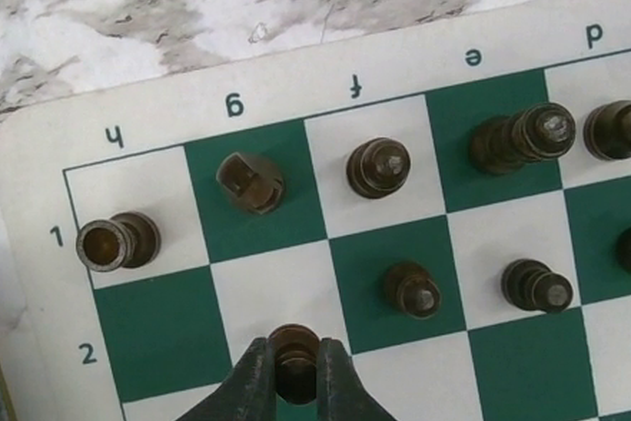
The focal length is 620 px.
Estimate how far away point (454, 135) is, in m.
0.188
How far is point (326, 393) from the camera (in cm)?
10.6
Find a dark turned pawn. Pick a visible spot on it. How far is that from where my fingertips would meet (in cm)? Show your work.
Where the fingertips would meet: pixel (298, 352), depth ≈ 14.9 cm
Dark turned pawn: pixel (535, 288), depth ≈ 17.1 cm
Ahead = object depth − fingertip depth = 17.1 − 14.9 = 2.2 cm
Right of the fingertips ≈ 6.4 cm
Down from the fingertips ≈ -1.5 cm
Straight-line distance = √(ahead² + right² + down²) = √(2.2² + 6.4² + (-1.5)²) = 6.9 cm
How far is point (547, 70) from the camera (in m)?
0.187
